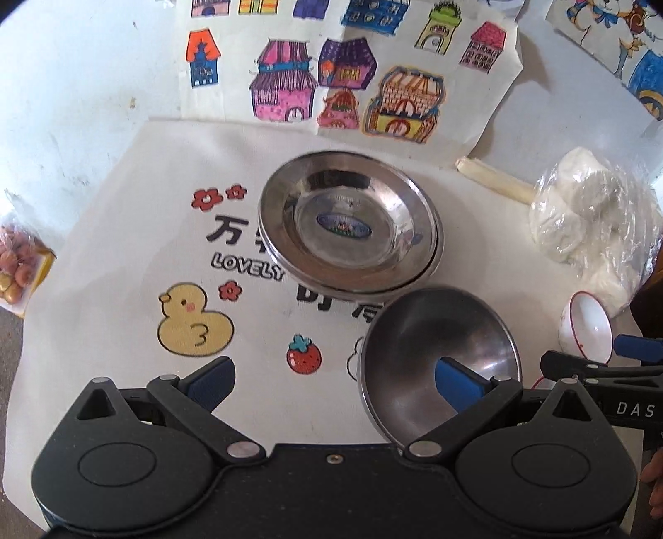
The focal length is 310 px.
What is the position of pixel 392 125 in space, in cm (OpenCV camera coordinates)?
(6.8, -19.2, 33.3)

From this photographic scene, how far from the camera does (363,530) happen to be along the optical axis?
1.52 inches

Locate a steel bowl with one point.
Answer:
(439,353)

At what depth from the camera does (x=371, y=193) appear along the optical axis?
0.305 metres

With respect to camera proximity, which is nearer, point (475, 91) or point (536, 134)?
point (475, 91)

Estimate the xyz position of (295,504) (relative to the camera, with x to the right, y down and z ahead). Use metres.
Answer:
(-0.007, 0.039, 0.044)

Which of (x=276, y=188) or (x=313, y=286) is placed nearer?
(x=313, y=286)

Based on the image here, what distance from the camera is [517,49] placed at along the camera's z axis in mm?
208

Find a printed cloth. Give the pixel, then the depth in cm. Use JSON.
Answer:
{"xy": [124, 232], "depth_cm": 25.1}

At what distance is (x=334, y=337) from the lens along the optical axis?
0.802 ft

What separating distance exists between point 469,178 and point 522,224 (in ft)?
0.306

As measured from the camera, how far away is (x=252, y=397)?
8.33 inches

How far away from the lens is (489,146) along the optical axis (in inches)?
13.32

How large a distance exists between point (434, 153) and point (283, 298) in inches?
10.38

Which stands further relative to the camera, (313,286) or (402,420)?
(313,286)

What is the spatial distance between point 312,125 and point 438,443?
0.372 metres

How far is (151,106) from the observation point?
315 millimetres

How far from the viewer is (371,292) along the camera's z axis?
23.2 centimetres

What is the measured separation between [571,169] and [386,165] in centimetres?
21.6
